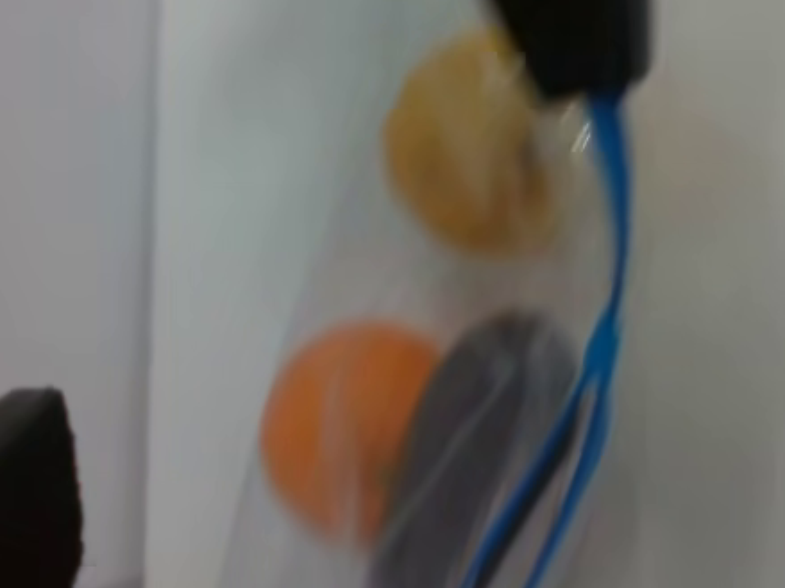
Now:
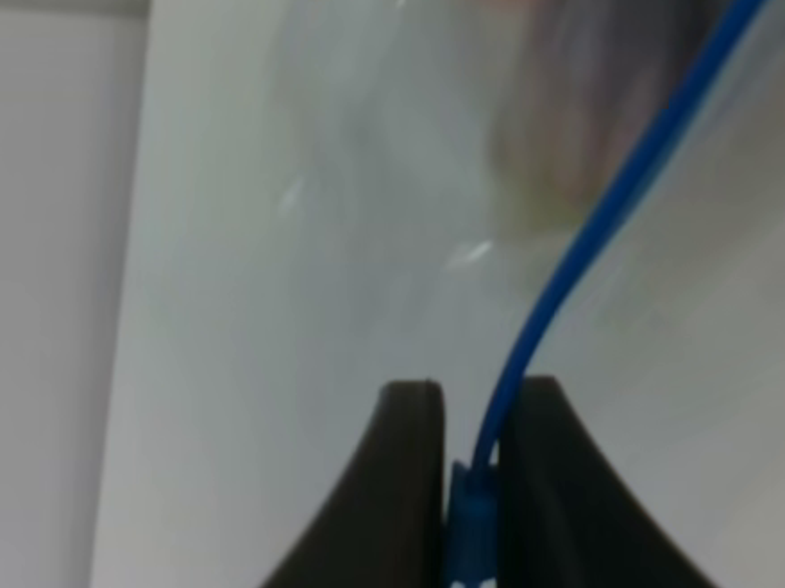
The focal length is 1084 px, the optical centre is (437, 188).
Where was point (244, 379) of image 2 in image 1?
out of view
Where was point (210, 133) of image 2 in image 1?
out of view
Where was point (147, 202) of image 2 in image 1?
out of view
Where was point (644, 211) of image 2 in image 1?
out of view
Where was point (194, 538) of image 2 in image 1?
out of view
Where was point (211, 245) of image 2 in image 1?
out of view
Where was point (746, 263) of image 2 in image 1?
out of view
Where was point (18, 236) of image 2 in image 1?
out of view
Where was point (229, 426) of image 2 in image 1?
out of view
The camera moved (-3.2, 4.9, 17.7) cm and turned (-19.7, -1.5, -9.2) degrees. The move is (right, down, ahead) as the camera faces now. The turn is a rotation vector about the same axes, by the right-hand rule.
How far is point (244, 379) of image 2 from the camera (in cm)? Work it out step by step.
Same point in image 1: out of view, so can't triangulate
Depth by eye ≈ 39.5 cm
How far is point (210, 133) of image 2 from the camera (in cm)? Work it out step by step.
Same point in image 1: out of view, so can't triangulate
Depth by eye ≈ 40.0 cm
